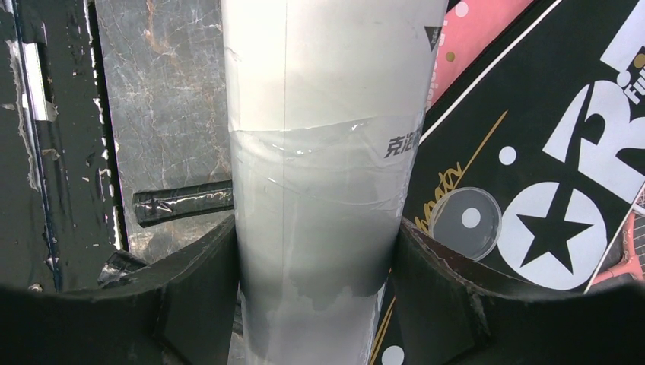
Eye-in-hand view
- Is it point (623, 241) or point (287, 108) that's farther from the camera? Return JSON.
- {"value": "point (623, 241)"}
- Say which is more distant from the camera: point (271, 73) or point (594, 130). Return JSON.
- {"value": "point (594, 130)"}
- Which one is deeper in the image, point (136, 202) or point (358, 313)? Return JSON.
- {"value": "point (136, 202)"}
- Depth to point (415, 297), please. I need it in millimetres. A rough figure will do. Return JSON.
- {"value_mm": 103}
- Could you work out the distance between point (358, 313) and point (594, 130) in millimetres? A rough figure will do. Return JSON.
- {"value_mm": 294}
